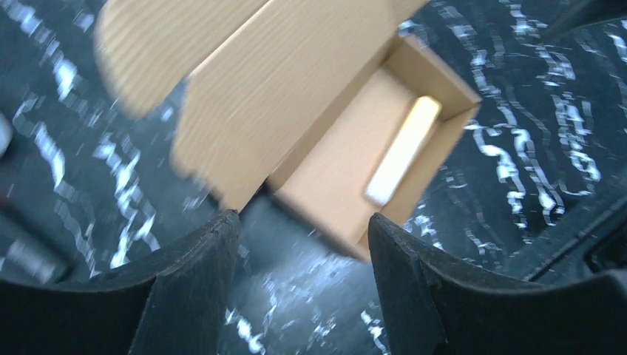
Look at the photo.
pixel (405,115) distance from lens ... 32.7cm
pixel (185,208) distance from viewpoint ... 26.8cm
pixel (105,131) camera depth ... 26.3cm
